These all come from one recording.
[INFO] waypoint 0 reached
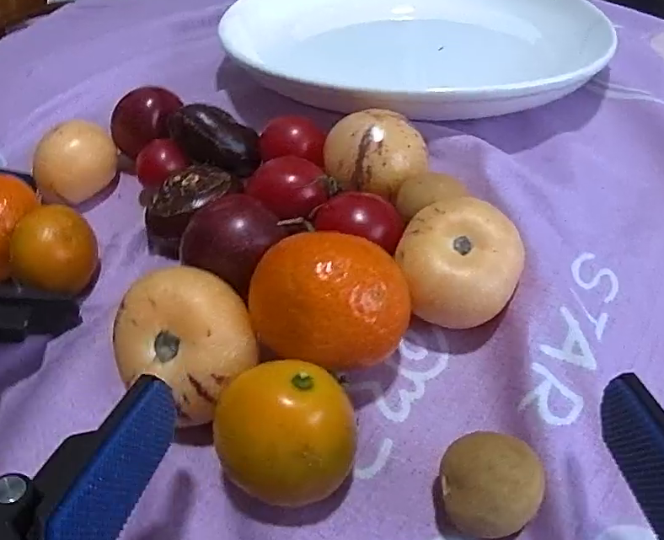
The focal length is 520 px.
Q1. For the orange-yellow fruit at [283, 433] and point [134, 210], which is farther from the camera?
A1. Point [134, 210].

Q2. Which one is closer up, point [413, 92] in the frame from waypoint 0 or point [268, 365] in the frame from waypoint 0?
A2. Point [268, 365] in the frame from waypoint 0.

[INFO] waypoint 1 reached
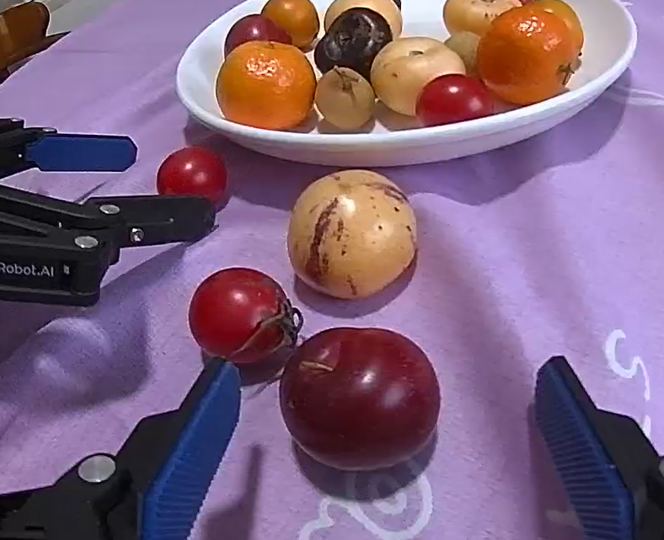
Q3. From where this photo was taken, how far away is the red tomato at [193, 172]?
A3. ~21.6 centimeters.

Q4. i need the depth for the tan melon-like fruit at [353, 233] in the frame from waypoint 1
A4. ~16.4 centimeters.

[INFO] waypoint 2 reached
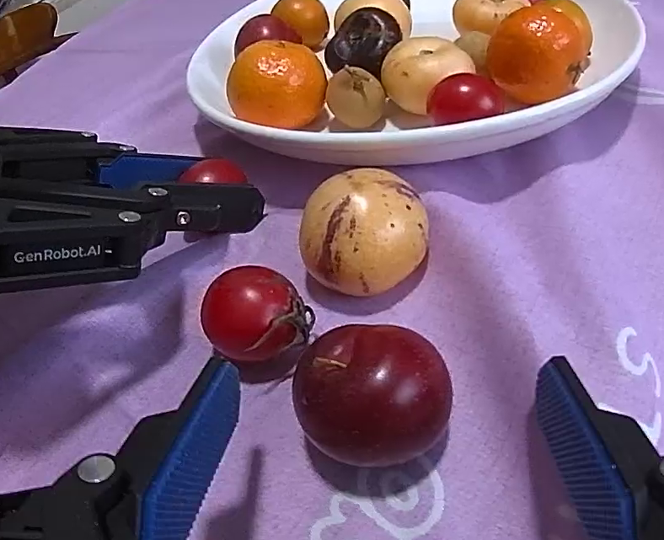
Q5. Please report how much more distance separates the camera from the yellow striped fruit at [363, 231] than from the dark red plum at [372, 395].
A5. ~4.7 centimeters.

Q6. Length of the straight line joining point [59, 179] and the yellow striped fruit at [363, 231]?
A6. ~13.3 centimeters.

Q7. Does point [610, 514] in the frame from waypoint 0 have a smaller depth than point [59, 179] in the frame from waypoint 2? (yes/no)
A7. Yes.

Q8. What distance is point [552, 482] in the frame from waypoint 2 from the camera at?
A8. ~12.3 centimeters.

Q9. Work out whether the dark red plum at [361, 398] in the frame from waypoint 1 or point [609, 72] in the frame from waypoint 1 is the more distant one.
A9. Point [609, 72] in the frame from waypoint 1.

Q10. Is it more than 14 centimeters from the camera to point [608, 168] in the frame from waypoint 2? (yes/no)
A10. Yes.

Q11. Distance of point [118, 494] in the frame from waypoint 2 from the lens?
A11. ~7.2 centimeters.

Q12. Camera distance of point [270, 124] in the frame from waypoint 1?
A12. ~23.3 centimeters.

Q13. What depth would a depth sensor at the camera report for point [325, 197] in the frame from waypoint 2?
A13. ~17.3 centimeters.

